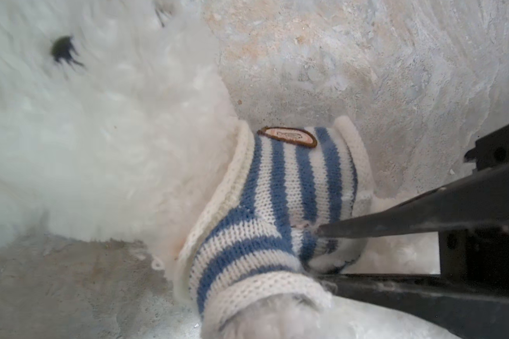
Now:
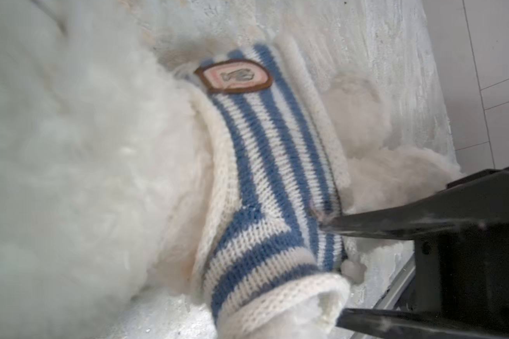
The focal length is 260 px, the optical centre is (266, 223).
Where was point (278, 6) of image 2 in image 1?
out of view
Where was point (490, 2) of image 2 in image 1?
out of view
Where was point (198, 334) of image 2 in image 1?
hidden
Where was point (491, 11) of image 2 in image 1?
out of view
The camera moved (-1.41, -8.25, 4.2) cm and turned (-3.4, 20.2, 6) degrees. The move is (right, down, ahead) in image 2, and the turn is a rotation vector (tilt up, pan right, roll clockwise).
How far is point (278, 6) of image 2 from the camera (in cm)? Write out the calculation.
Same point in image 1: out of view, so can't triangulate
Depth ~ 24.7 cm
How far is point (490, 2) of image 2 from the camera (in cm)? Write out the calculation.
Same point in image 1: out of view, so can't triangulate
Depth ~ 46.8 cm
